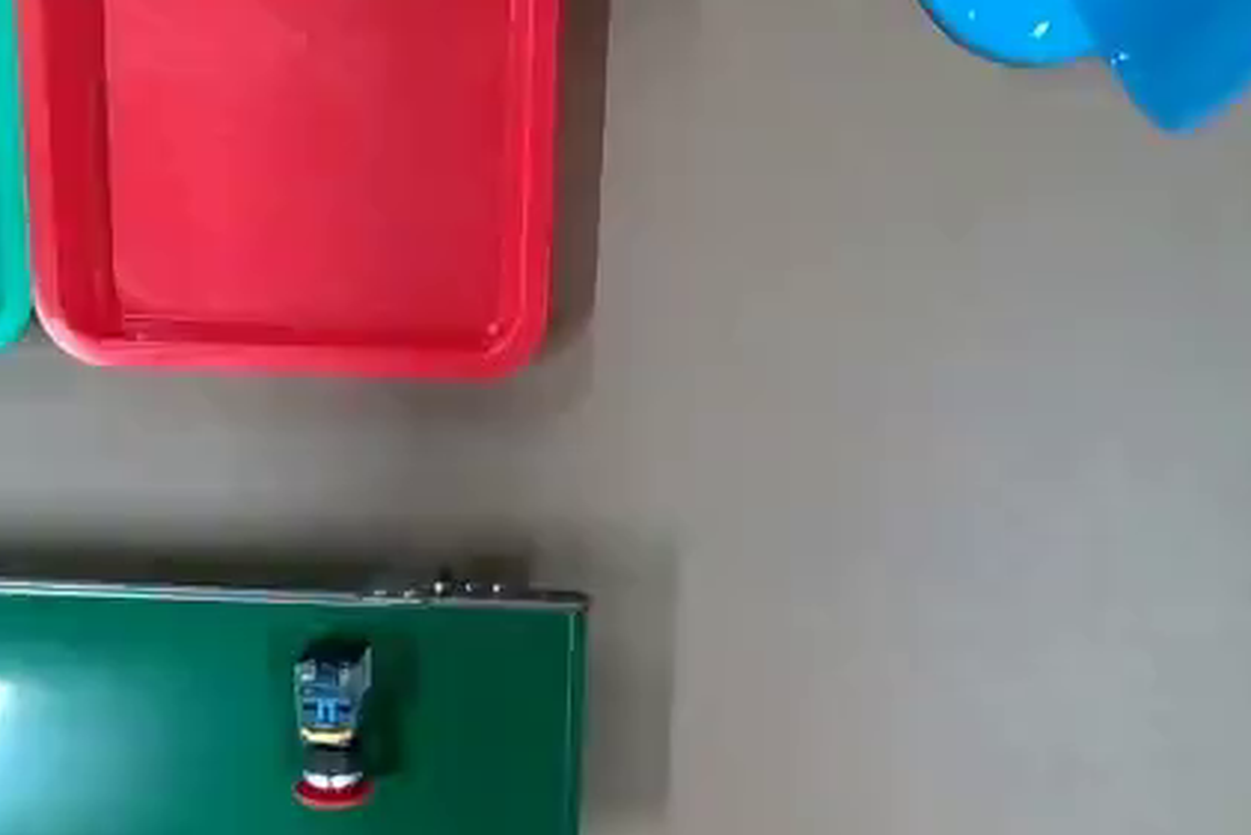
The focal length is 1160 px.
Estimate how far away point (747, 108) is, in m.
0.579
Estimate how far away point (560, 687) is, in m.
0.580
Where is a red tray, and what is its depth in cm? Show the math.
Location: (292, 43)
Endpoints: (28, 109), (554, 109)
Span in the image = 554 - 28 = 526 px
Actual span ≈ 25.8 cm
Distance = focal length * actual span / span in the image = 1160 * 25.8 / 526 = 56.9 cm
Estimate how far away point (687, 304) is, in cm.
60.2
